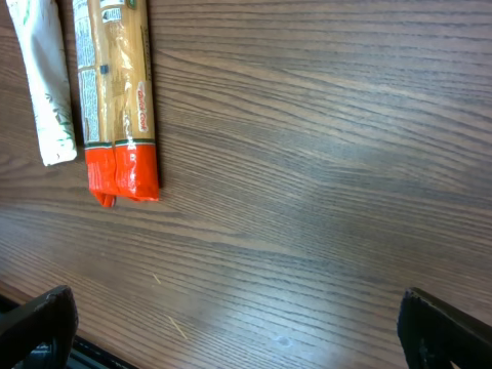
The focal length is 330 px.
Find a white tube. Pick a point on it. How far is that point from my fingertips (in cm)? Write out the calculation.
Where the fingertips would meet: at (234, 305), depth ≈ 9.5 cm
White tube: at (50, 56), depth ≈ 36.5 cm
Ahead = object depth - fingertip depth = 36.5 - 9.5 = 27.0 cm
Right of the fingertips ≈ -20.4 cm
Down from the fingertips ≈ -17.5 cm
Straight-line distance = √(ahead² + right² + down²) = √(27.0² + (-20.4)² + (-17.5)²) = 38.1 cm
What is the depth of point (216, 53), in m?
0.329
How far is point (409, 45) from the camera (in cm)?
27.1
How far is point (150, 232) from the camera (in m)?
0.376
